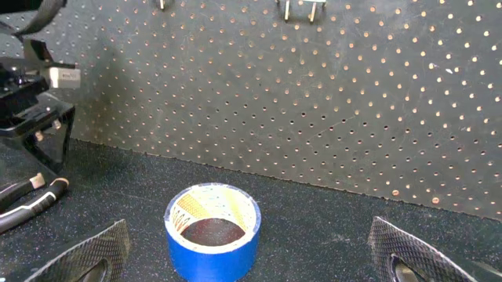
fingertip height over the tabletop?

15.3 cm

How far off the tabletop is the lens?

22.8 cm

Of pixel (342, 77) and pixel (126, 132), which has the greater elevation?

Pixel (342, 77)

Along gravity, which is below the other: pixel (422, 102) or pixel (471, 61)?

Pixel (422, 102)

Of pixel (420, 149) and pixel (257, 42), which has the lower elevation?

Pixel (420, 149)

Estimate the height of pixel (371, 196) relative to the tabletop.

0.0 cm

